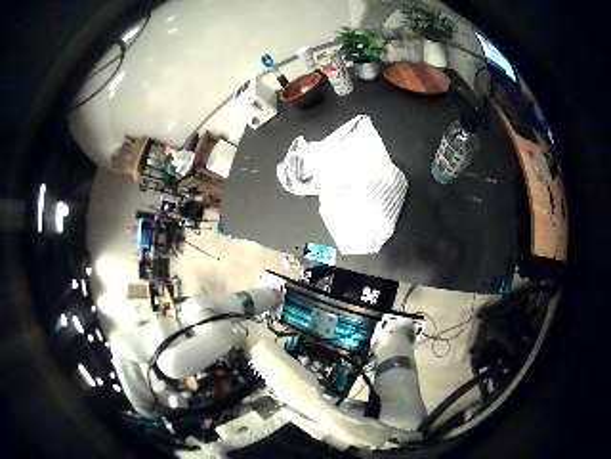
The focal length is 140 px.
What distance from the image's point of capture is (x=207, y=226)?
2440mm

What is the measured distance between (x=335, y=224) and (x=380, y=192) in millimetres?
132

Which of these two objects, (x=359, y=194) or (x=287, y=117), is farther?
(x=287, y=117)

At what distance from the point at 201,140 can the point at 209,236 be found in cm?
179.4

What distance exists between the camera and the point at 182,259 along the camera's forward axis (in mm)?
3061

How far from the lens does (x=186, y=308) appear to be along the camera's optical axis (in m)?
0.258

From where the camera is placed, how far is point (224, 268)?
193.9 centimetres

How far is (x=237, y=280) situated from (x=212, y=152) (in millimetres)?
1536

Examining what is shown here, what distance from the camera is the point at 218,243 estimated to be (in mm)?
2111

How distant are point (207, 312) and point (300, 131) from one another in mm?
646

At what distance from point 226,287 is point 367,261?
2.167 metres

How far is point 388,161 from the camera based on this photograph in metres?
0.266

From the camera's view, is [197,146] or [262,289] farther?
[197,146]

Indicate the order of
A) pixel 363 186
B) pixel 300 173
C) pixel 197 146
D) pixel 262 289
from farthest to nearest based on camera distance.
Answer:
pixel 197 146
pixel 262 289
pixel 300 173
pixel 363 186

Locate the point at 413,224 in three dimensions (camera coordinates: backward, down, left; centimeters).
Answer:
(-27.6, -0.5, -24.6)

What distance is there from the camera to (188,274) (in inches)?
107.83

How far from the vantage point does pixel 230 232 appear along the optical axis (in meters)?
0.615

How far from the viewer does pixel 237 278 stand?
5.739 ft

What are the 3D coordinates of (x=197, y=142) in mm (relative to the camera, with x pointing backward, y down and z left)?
(-1136, -872, 1099)

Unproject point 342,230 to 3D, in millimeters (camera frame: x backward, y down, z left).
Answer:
(-333, 9, -91)

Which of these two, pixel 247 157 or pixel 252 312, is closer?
pixel 252 312

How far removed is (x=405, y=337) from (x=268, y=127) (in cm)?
96.4

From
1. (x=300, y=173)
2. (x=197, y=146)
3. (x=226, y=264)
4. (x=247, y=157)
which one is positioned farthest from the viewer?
(x=226, y=264)
